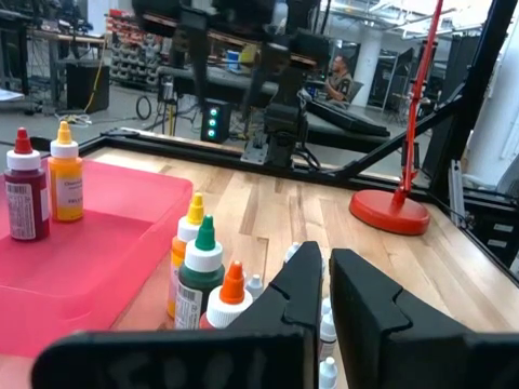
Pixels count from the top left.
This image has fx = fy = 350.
- Is the orange bottle @ (65,172) farther from the right or left edge of the photo?
= right
- If the image were rotated by two quarter turns, would the orange bottle @ (65,172) sit on the left or right?
= right
